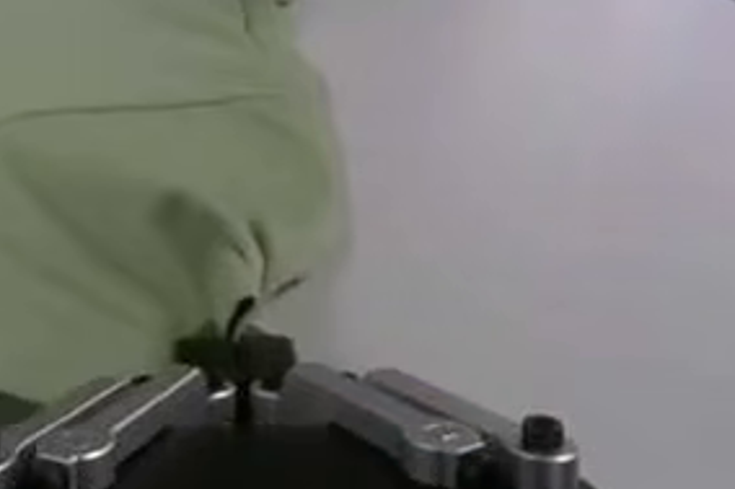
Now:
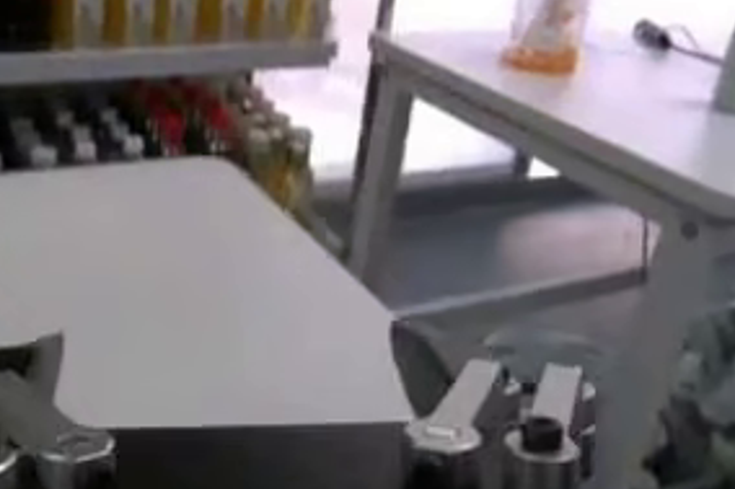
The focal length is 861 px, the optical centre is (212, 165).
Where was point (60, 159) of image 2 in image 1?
out of view
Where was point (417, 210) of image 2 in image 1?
hidden
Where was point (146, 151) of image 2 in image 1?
out of view
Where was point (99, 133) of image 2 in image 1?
out of view
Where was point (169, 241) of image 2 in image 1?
out of view
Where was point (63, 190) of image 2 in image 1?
out of view
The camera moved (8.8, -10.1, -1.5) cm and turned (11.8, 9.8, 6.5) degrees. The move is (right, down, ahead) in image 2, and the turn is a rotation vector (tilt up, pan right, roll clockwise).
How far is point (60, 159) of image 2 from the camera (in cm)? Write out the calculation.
In image 1: out of view, so can't triangulate
Depth ≈ 126.9 cm
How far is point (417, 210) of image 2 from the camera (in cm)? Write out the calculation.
In image 1: hidden, so can't triangulate
Depth ≈ 247.1 cm
